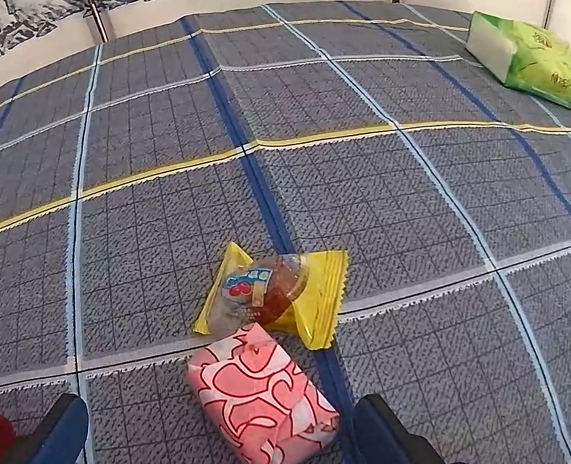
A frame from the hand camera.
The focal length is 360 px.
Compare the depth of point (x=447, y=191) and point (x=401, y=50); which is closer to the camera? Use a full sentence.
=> Weighing point (x=447, y=191) against point (x=401, y=50) for camera distance, the nearer is point (x=447, y=191).
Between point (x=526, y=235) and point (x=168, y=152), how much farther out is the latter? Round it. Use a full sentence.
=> Relative to the camera, point (x=168, y=152) is deeper than point (x=526, y=235) by 3 cm.
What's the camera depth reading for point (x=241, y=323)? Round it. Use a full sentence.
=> The camera is separated from point (x=241, y=323) by 13 cm.
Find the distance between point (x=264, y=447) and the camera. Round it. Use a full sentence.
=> The range from the camera to point (x=264, y=447) is 9 cm.
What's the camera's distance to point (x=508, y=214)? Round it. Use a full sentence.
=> From the lens, point (x=508, y=214) is about 19 cm away.
